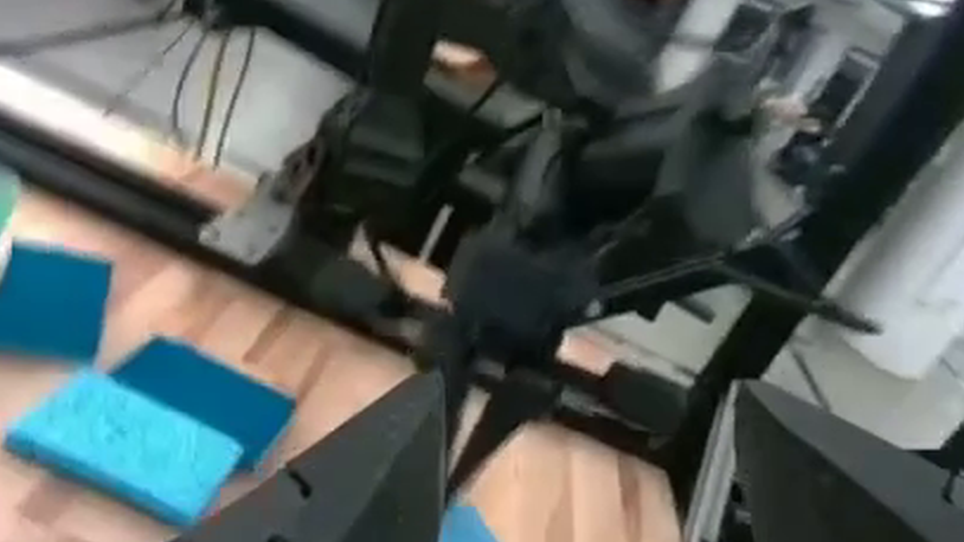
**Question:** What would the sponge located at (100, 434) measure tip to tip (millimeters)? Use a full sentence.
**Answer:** Based on the photo, the length of the sponge located at (100, 434) is estimated at 104mm.

